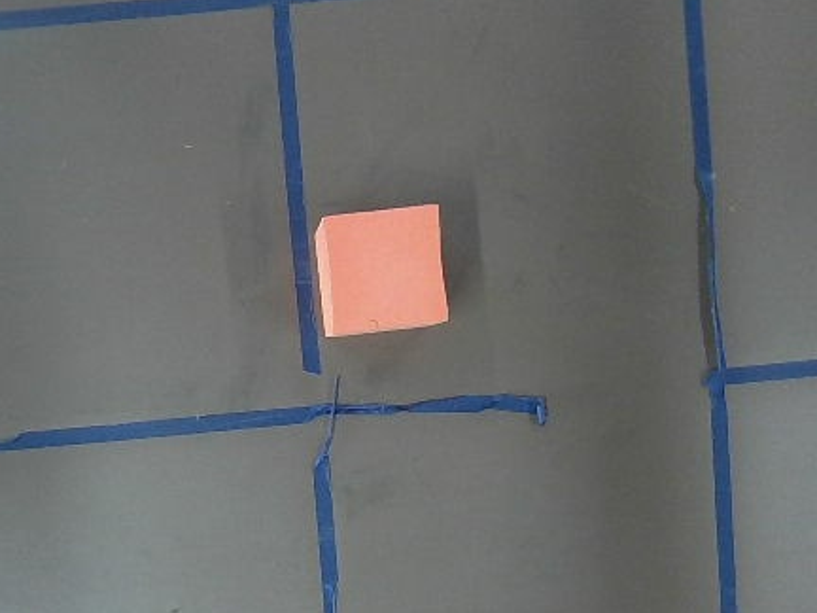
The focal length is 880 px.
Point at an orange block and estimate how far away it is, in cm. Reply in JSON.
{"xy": [381, 258], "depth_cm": 45.4}
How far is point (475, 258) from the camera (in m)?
0.514
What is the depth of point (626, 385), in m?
0.519
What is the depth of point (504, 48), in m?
0.505
